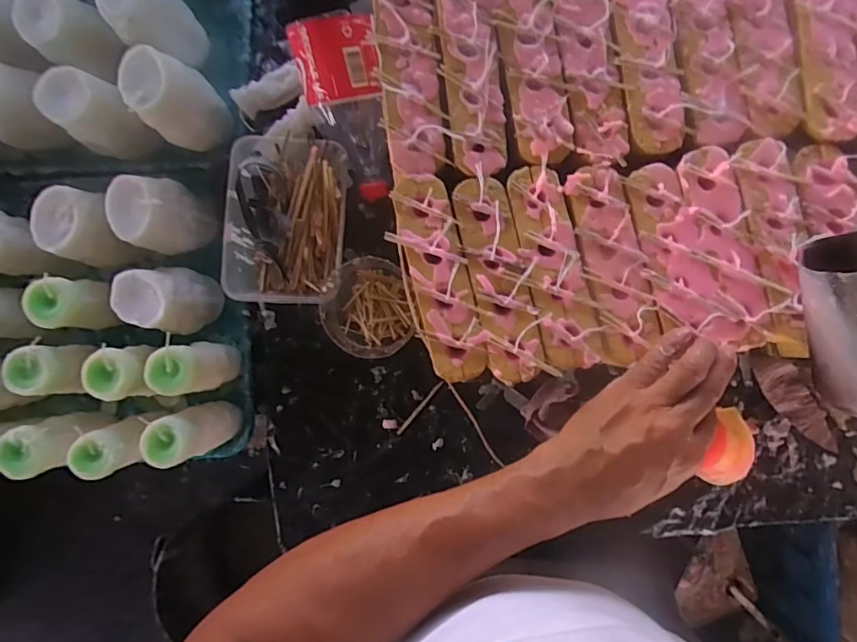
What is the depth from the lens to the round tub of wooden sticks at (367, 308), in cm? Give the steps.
Edge pixels: (367, 256), (367, 359)
Physical span across the view ~ 11.5 cm
Span in the image = 359 - 256 = 103 px
Focal length ~ 500 px
Distance from the camera = focal length * physical span / span in the image = 500 * 11.5 / 103 = 55.8 cm
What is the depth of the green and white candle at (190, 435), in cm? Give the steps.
Edge pixels: (140, 452), (241, 412)
Physical span across the view ~ 12.3 cm
Span in the image = sqrt((241 - 140)**2 + (452 - 412)**2) = 109 px
Distance from the camera = focal length * physical span / span in the image = 500 * 12.3 / 109 = 56.4 cm
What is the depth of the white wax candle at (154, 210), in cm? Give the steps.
Edge pixels: (104, 198), (217, 231)
Physical span across the view ~ 13.5 cm
Span in the image = sqrt((217 - 104)**2 + (231 - 198)**2) = 118 px
Distance from the camera = focal length * physical span / span in the image = 500 * 13.5 / 118 = 57.2 cm
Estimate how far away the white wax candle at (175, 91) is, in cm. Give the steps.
Edge pixels: (122, 57), (226, 142)
Physical span across the view ~ 15.0 cm
Span in the image = sqrt((226 - 122)**2 + (142 - 57)**2) = 134 px
Distance from the camera = focal length * physical span / span in the image = 500 * 15.0 / 134 = 56.0 cm
